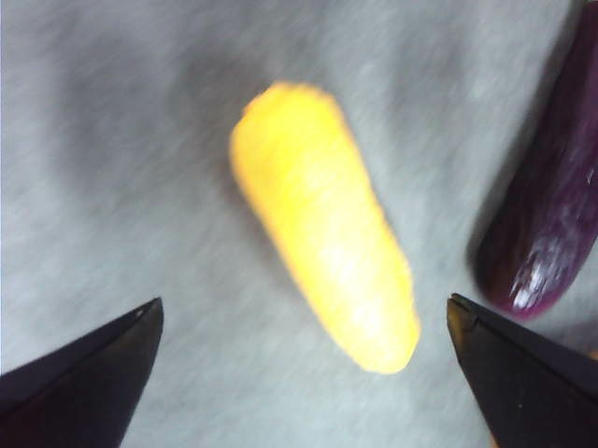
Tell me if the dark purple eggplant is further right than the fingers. yep
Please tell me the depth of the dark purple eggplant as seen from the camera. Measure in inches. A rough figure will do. Approximately 8 in.
